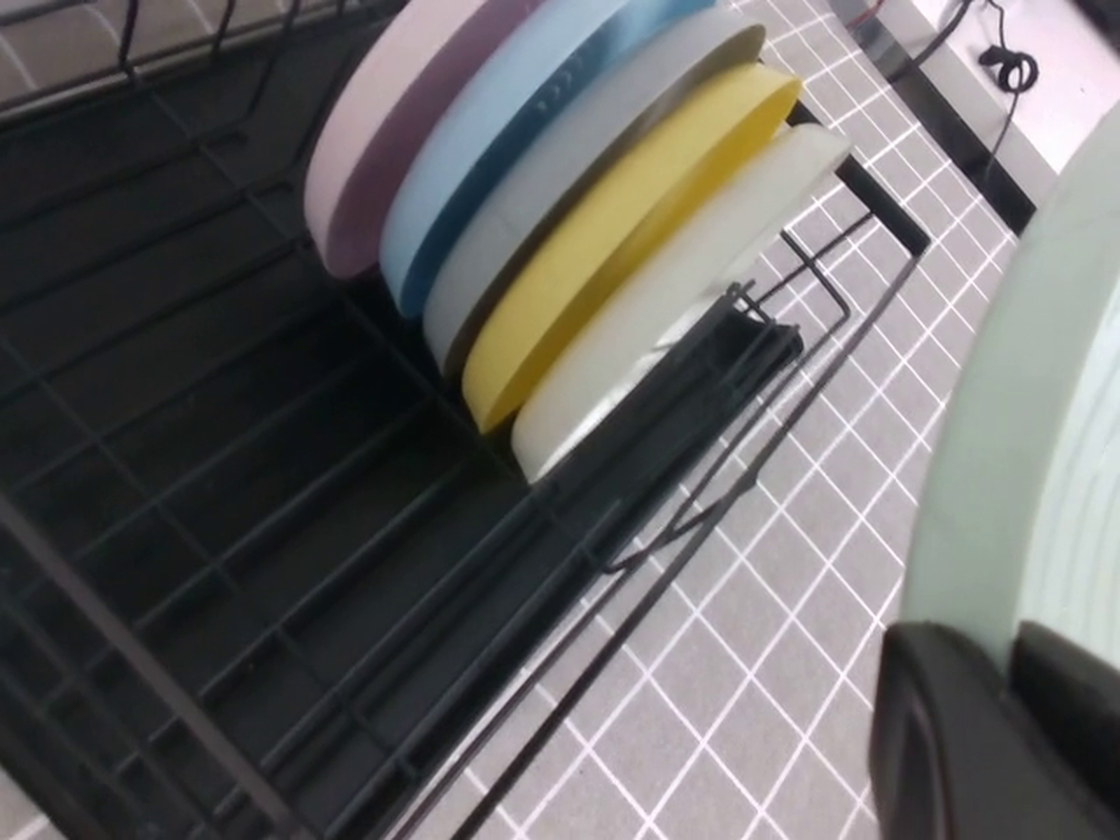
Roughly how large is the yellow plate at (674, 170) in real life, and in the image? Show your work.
Real size ≈ 16.1 cm
Opposite edges: (465, 394), (770, 69)
Apparent size = √((770 - 465)² + (394 - 69)²) = 446 px
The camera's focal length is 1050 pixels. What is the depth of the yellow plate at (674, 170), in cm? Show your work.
Depth = focal length · real size / apparent size = 1050 · 16.1 / 446 = 37.9 cm
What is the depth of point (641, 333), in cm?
35.2
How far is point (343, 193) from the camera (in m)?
0.39
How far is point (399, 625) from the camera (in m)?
0.41
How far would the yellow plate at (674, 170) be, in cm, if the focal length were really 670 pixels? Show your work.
Depth = focal length · real size / apparent size = 670 · 16.1 / 446 = 24.2 cm
